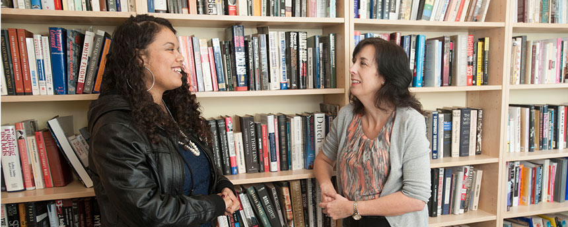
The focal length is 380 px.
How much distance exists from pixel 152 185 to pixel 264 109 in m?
0.95

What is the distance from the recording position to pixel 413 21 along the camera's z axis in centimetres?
188

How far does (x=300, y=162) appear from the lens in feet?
6.22

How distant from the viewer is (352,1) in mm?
1808

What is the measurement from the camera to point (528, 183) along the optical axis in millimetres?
2193

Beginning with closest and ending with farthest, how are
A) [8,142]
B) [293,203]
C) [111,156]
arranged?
[111,156] < [8,142] < [293,203]

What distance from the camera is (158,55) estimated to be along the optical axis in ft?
4.25

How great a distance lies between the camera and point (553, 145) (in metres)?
2.22

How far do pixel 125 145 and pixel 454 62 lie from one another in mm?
1666

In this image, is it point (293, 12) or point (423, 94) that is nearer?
point (293, 12)

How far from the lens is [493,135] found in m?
2.09

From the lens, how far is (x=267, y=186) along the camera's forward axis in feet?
6.19

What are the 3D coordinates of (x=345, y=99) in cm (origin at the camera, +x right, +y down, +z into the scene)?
(29, -7, 184)

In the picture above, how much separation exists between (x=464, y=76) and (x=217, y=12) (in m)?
1.31

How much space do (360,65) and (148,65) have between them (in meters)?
0.81

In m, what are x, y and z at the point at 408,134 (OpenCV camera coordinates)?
(0.47, 0.08, 1.43)

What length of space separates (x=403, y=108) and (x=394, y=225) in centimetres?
46

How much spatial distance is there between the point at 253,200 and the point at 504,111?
141 cm

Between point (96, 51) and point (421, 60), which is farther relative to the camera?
point (421, 60)

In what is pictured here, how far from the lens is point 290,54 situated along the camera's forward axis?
5.95ft

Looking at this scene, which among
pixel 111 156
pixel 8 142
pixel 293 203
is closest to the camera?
pixel 111 156

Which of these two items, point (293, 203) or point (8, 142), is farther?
point (293, 203)

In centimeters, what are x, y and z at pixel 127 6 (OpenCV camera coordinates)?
(-66, -45, 161)
